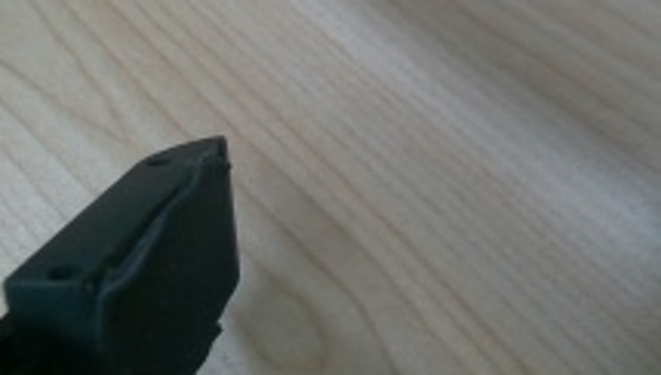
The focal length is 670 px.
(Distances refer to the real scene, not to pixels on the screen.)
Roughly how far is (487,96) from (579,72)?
1.7 cm

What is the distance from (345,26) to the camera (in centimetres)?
12.3

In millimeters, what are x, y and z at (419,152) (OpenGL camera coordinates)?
(15, 6, -114)

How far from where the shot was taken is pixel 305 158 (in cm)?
11.7

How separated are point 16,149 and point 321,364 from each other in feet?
0.222

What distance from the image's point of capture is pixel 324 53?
0.401ft

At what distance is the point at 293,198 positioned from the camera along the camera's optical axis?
4.55 inches

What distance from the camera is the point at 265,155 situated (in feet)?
0.389

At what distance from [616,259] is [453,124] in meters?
0.035

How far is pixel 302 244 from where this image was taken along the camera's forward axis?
0.113 m

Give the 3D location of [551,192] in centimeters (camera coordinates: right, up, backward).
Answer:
(3.7, -0.1, -10.7)

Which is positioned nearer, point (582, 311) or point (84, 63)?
point (582, 311)

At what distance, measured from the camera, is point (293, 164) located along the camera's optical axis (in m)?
0.117

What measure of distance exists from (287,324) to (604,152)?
59 millimetres

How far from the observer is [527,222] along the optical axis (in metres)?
0.107

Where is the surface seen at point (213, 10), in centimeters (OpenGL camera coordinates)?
(-2.2, 3.4, -12.9)

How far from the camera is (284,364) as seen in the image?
4.26 inches

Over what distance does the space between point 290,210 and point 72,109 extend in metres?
0.046

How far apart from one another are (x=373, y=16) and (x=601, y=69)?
43 millimetres
